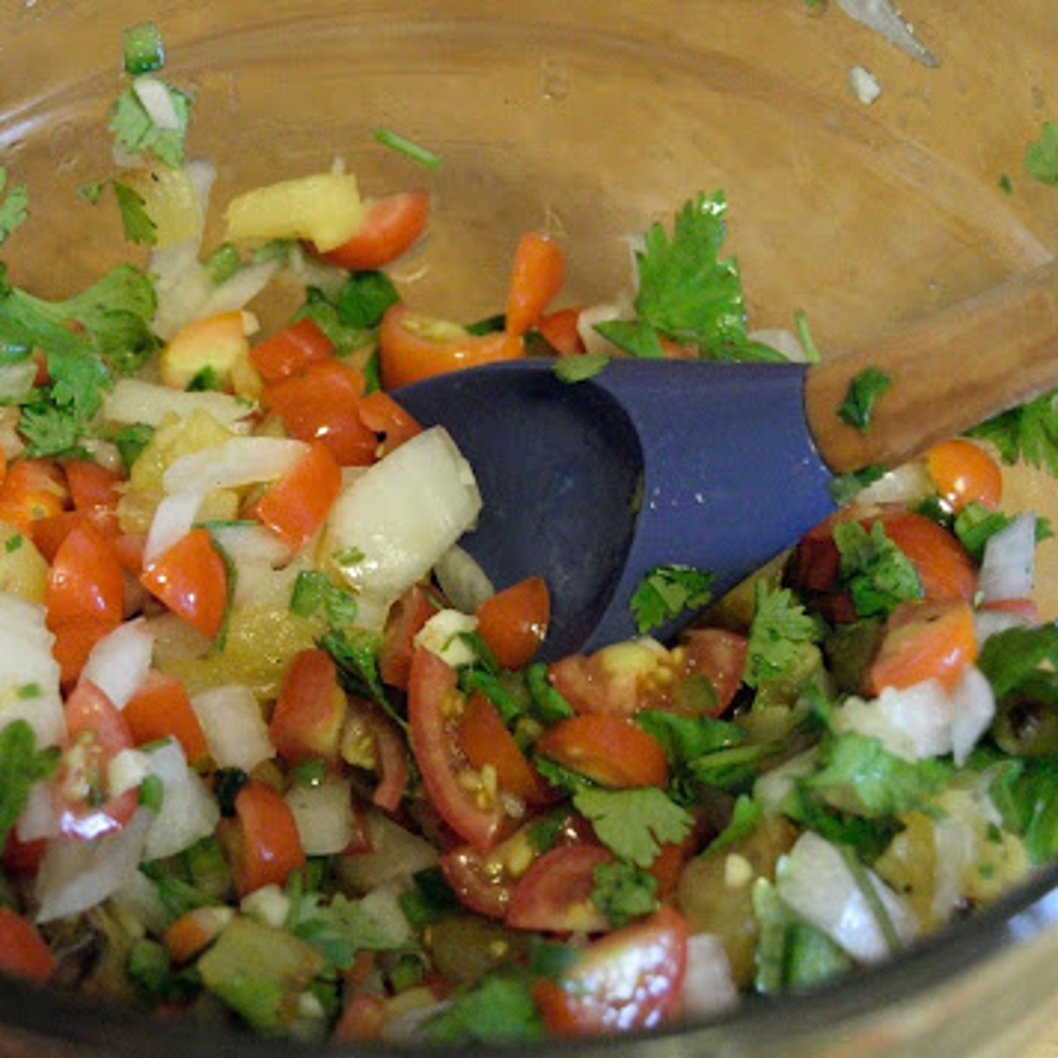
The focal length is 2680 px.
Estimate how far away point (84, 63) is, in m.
0.412
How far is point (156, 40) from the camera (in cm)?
41.4
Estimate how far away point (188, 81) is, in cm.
42.0
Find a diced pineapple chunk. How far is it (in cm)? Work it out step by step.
Pixel: (298, 212)
Endpoints: (224, 218), (361, 203)
Span in the image = √((361 - 224)² + (218 - 203)²) = 138 px
Actual span ≈ 2.2 cm
Distance = focal length × actual span / span in the image = 2680 × 2.2 / 138 = 42.7 cm
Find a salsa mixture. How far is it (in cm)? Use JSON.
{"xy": [337, 670], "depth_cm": 38.7}
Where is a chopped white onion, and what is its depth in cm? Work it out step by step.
Pixel: (402, 515)
Endpoints: (346, 578), (459, 450)
Span in the image = √((459 - 346)² + (578 - 450)²) = 171 px
Actual span ≈ 2.5 cm
Distance = focal length × actual span / span in the image = 2680 × 2.5 / 171 = 39.2 cm
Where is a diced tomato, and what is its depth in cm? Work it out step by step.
Pixel: (447, 759)
Endpoints: (417, 655), (479, 845)
Span in the image = √((479 - 417)² + (845 - 655)²) = 200 px
Actual span ≈ 2.8 cm
Distance = focal length × actual span / span in the image = 2680 × 2.8 / 200 = 37.5 cm
